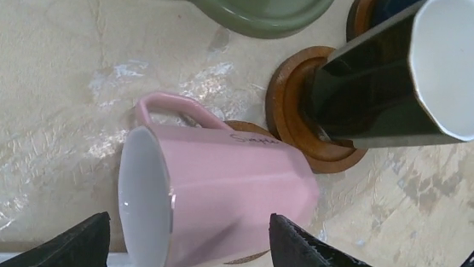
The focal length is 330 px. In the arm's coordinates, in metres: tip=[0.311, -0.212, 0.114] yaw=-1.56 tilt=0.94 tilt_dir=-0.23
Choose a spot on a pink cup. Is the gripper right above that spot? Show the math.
Pink cup: at (199, 189)
Where the gripper would land: (186, 220)
Gap right in the picture ≈ 0.006 m
Gap up in the picture ≈ 0.014 m
Picture right, in the arm's axes = (cos(yaw), sin(yaw)) = (cos(-1.56), sin(-1.56)) = (0.011, -1.000)
Picture up, in the arm's axes = (-sin(yaw), cos(yaw)) = (1.000, 0.011)
Move = gap right × picture right + gap up × picture up = 0.006 × (0.011, -1.000) + 0.014 × (1.000, 0.011) = (0.014, -0.006) m
Target = tip + move = (0.311, -0.212) + (0.014, -0.006) = (0.325, -0.218) m
Distance to move = √(0.014² + (-0.006)²) = 0.015 m
Lined up (within 0.02 m)? 0.015 < 0.02, so yes
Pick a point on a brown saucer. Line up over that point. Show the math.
Brown saucer: at (359, 16)
Where the gripper would land: (186, 220)
Gap right in the picture ≈ 0.184 m
Gap up in the picture ≈ 0.170 m
Picture right, in the arm's axes = (cos(yaw), sin(yaw)) = (cos(-1.56), sin(-1.56)) = (0.011, -1.000)
Picture up, in the arm's axes = (-sin(yaw), cos(yaw)) = (1.000, 0.011)
Move = gap right × picture right + gap up × picture up = 0.184 × (0.011, -1.000) + 0.170 × (1.000, 0.011) = (0.172, -0.182) m
Target = tip + move = (0.311, -0.212) + (0.172, -0.182) = (0.483, -0.394) m
Distance to move = √(0.172² + (-0.182)²) = 0.250 m
Lined up before the move (within 0.02 m)? 0.250 ≥ 0.02, so no
